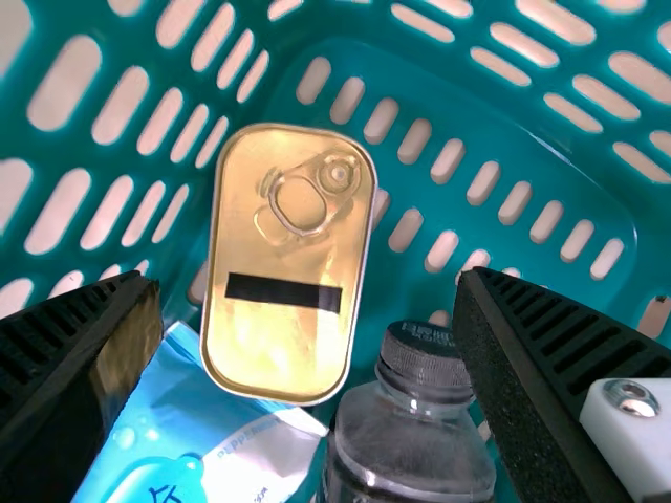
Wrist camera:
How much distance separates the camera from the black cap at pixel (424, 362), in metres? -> 0.149 m
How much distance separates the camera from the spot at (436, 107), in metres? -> 0.186 m
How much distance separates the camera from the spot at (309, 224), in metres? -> 0.146 m
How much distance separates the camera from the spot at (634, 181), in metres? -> 0.171 m
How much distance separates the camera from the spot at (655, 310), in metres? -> 0.178 m
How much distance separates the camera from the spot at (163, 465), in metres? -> 0.159 m
